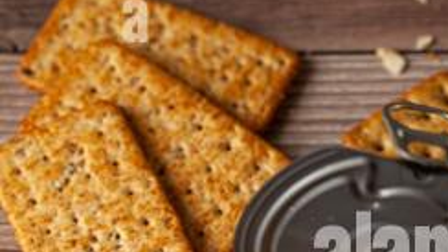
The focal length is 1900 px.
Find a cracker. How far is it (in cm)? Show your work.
Pixel: (173, 140)
Opposite edges: (76, 56), (245, 205)
Apparent size = √((245 - 76)² + (205 - 56)²) = 225 px
Real size ≈ 6.6 cm
Depth = focal length · real size / apparent size = 1900 · 6.6 / 225 = 55.7 cm
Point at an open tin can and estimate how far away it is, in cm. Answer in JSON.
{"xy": [404, 208], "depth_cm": 43.6}
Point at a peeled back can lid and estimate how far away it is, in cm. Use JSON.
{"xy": [393, 225], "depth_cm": 44.2}
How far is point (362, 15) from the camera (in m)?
0.600
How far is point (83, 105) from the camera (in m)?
0.564
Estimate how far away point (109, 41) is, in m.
0.580
